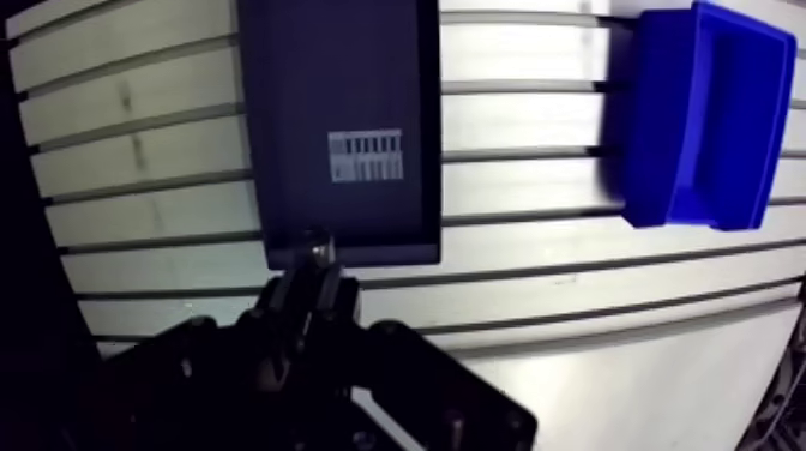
Operator: Which way across the photo must the white label at (x=367, y=149) be dragged so that it reaches the blue bin at (x=715, y=58)? Answer right or left.
Robot: right
Operator: Would the gripper, opening to 6 centimetres, be too small for the white label at (x=367, y=149)? (yes/no)
Robot: no
Operator: The blue bin at (x=715, y=58) is the goal: which vertical direction on screen gets the white label at (x=367, y=149) there?
Robot: up
